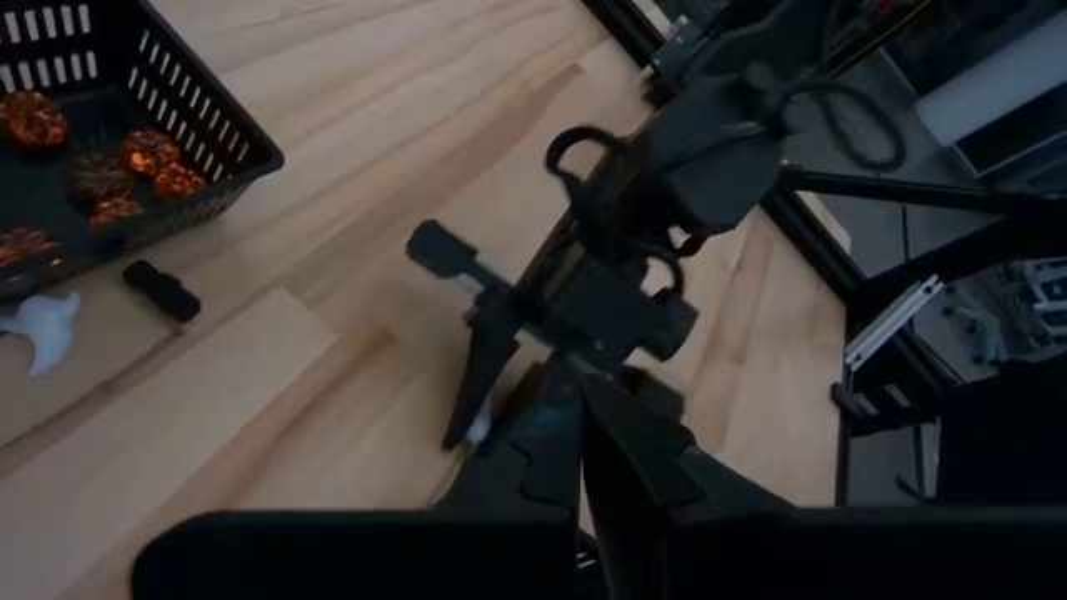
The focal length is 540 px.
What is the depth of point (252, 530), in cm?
3.4
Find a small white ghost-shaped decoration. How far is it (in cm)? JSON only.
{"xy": [42, 322], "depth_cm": 22.1}
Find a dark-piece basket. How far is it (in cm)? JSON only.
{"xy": [94, 50], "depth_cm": 25.9}
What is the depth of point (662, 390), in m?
0.313
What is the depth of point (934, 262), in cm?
66.5
